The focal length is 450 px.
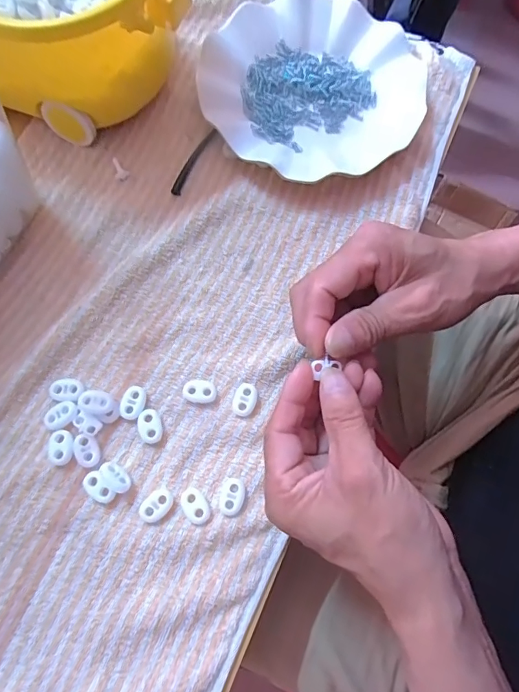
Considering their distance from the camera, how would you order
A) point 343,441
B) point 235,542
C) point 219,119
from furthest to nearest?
1. point 219,119
2. point 235,542
3. point 343,441

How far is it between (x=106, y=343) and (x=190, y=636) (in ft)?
0.631

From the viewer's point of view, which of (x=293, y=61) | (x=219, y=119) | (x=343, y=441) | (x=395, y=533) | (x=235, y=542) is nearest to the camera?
(x=395, y=533)

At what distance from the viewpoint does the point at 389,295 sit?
0.846 ft

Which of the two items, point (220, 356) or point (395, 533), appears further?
point (220, 356)

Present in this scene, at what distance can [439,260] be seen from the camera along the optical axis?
249 millimetres

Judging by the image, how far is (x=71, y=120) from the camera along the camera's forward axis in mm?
334

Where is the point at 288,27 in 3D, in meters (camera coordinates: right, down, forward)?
(0.026, -0.279, 0.390)

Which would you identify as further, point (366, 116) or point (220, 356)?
point (366, 116)

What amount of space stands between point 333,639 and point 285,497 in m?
0.159

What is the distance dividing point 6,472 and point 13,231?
16.6cm

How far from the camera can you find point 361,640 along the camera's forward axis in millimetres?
318

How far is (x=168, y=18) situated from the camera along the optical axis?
290 mm

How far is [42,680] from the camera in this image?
256mm

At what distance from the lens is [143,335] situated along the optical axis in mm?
315

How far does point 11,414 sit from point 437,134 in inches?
15.58

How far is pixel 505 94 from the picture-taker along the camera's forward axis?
106.1 cm

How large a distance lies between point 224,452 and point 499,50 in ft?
4.072

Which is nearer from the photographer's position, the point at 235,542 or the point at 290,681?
the point at 235,542

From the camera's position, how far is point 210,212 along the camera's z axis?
0.342 m

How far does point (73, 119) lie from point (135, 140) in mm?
48

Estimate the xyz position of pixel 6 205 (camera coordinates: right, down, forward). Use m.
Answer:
(-0.169, -0.094, 0.298)

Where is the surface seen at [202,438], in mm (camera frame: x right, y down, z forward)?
(-37, 61, 295)
